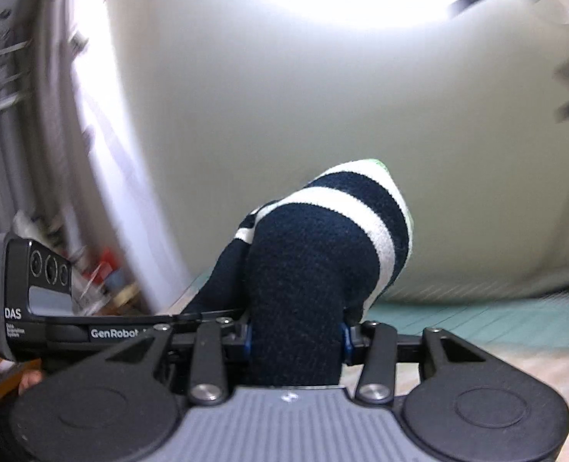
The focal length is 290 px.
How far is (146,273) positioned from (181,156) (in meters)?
0.395

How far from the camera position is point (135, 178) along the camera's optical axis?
0.783m

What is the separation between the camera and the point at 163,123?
2.162ft

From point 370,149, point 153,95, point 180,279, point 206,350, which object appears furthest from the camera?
point 180,279

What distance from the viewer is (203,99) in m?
0.549

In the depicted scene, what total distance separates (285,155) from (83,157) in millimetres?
727

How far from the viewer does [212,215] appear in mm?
676

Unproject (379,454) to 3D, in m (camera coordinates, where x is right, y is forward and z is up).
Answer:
(0.017, 0.038, -0.041)

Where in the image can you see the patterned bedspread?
[475, 322]

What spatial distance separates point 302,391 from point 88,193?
3.468 ft

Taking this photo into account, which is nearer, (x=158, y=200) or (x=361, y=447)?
(x=361, y=447)

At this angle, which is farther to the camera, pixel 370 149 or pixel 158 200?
pixel 158 200

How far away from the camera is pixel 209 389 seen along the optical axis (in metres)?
0.058

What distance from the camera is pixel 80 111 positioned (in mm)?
651

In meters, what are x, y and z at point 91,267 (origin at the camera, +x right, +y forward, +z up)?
(-0.692, 0.832, -0.122)

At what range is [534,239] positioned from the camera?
0.279 metres

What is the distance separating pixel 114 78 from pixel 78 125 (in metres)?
0.195

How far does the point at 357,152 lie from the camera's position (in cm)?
40.8
